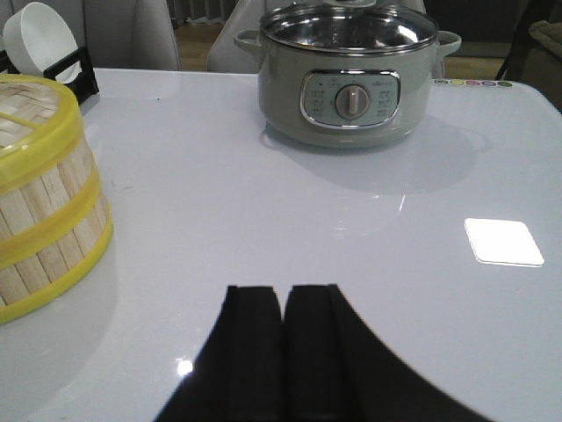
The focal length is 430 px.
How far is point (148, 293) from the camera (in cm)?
38.9
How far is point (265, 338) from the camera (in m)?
0.09
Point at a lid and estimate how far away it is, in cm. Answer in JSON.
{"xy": [322, 26], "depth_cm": 65.1}
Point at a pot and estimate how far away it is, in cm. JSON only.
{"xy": [344, 75], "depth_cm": 50.3}
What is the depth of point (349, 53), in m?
0.50
